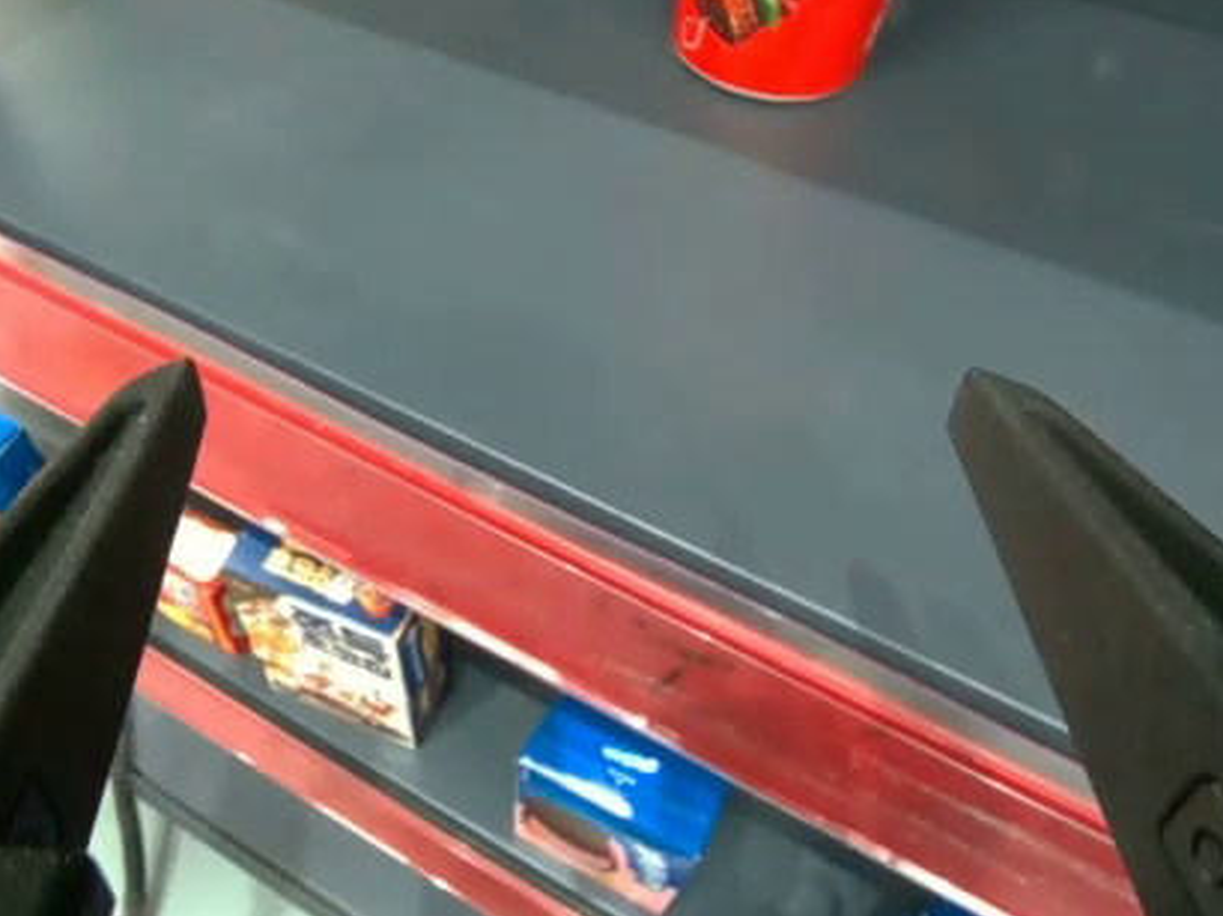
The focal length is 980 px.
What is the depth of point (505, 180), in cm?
32.0
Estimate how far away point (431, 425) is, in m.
0.267
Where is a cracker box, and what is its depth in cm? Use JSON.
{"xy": [621, 804], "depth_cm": 45.8}
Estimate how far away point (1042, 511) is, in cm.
10.3
